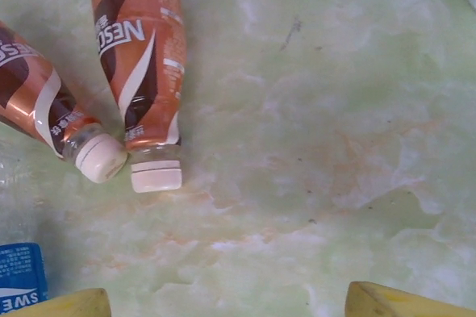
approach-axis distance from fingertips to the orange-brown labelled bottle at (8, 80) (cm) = 13.6
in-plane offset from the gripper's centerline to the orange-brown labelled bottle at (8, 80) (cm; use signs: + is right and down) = (-13.7, -4.6)
